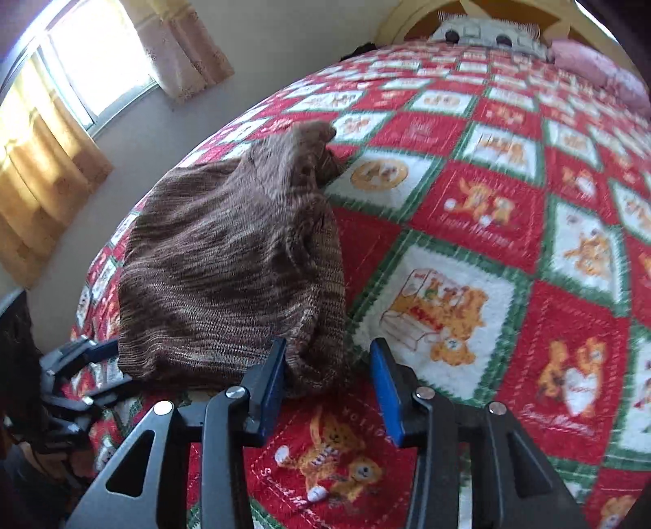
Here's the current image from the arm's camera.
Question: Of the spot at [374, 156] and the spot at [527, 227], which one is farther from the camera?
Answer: spot at [374, 156]

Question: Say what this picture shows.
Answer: It shows a brown knitted garment lying on a bed with a colourful patterned cover, with gripper jaws in the foreground.

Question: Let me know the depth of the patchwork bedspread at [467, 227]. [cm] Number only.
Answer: 14.3

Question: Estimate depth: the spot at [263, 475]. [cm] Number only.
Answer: 9.8

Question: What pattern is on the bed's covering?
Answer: It has a patchwork of red and white squares with green borders and teddy bear pictures.

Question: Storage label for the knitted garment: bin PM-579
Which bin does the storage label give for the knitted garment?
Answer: The label gives bin PM-579.

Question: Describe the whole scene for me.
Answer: A bed with a red, white and green teddy bear cover fills most of the view, with a brown knitted garment lying on it and pillows at the far end. Dark gripper jaws with blue parts reach in from the bottom, and there is a window with yellowish curtains at the upper left.

